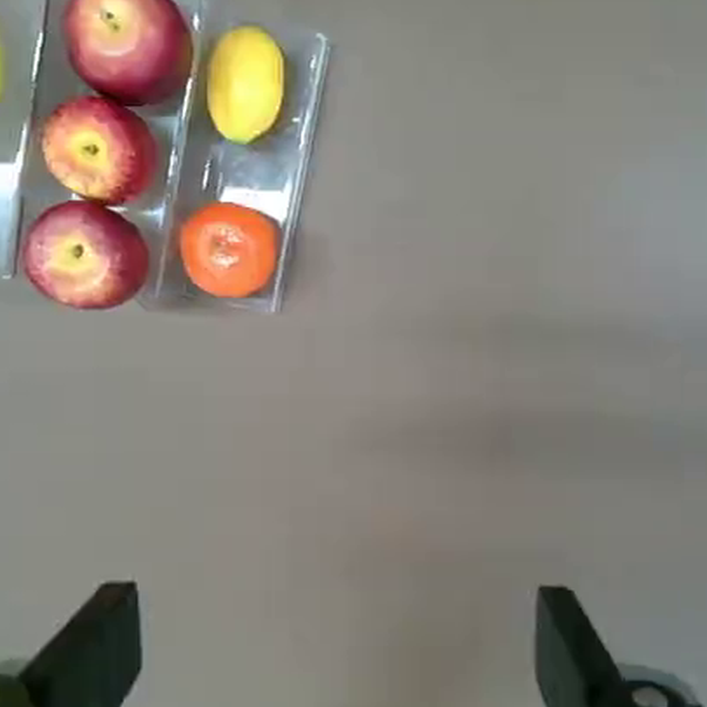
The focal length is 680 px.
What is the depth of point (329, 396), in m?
0.622
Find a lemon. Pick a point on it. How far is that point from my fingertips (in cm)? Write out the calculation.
Where the fingertips would meet: pixel (341, 596), depth ≈ 15.6 cm
Lemon: pixel (248, 61), depth ≈ 49.2 cm
Forward = object depth - fingertip depth = 49.2 - 15.6 = 33.6 cm
Right of the fingertips ≈ -8.6 cm
Down from the fingertips ≈ -28.1 cm
Distance = √(forward² + right² + down²) = √(33.6² + (-8.6)² + (-28.1)²) = 44.6 cm
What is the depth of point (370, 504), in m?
0.641
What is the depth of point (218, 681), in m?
0.674
